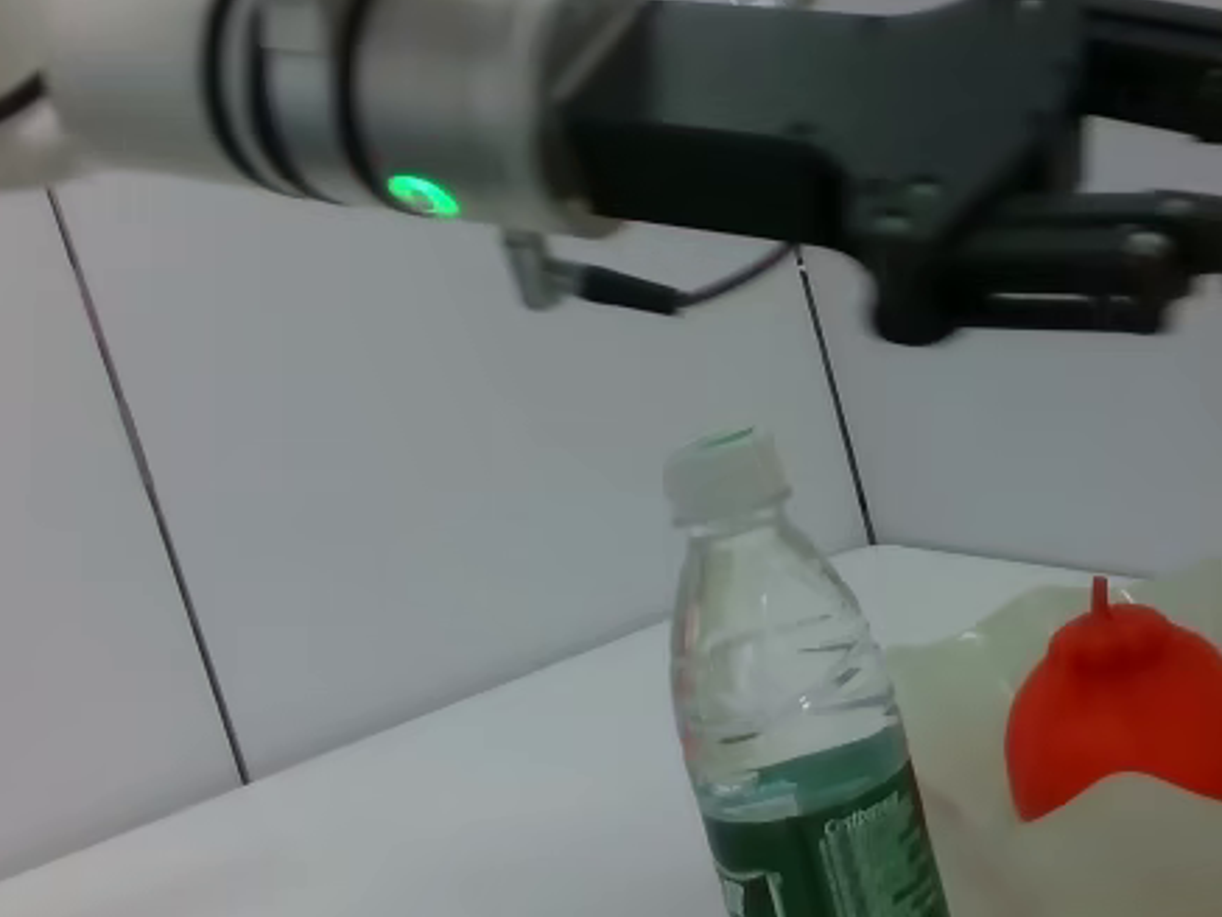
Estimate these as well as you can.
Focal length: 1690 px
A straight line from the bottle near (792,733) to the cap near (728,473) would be 69 millimetres long.
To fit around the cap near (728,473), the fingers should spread 21 millimetres.
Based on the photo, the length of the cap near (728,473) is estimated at 31 millimetres.
